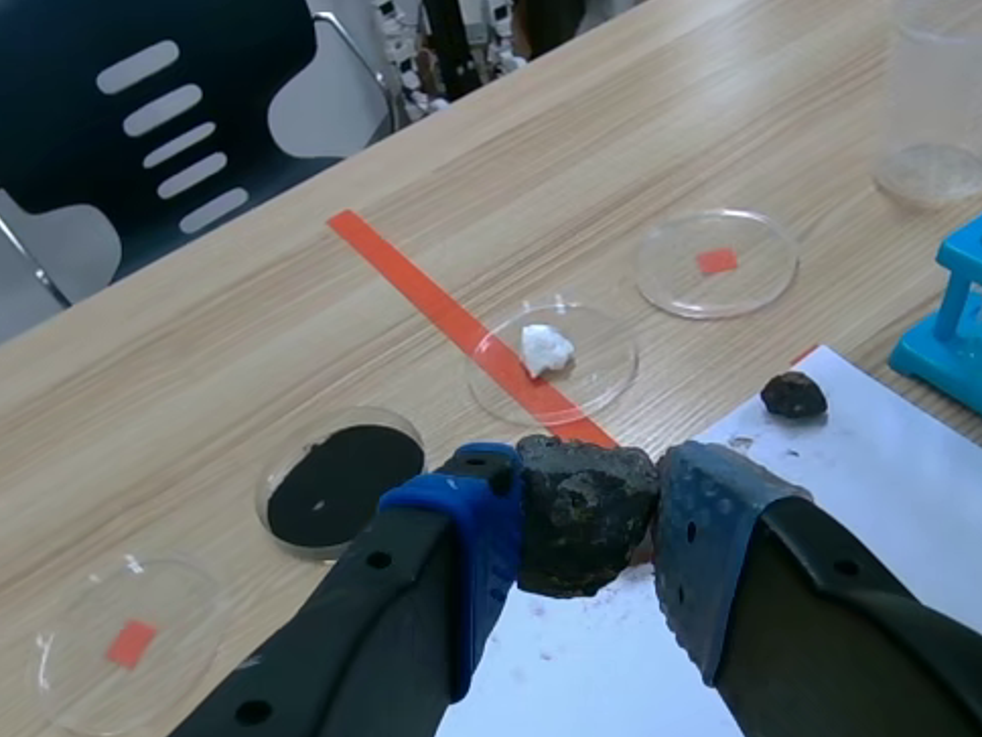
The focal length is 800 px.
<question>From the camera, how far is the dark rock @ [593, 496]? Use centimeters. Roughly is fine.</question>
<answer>From the viewpoint of this photo, the dark rock @ [593, 496] is 14 centimeters away.</answer>
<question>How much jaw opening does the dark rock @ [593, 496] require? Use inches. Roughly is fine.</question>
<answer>The dark rock @ [593, 496] has a width of 1 inch.</answer>
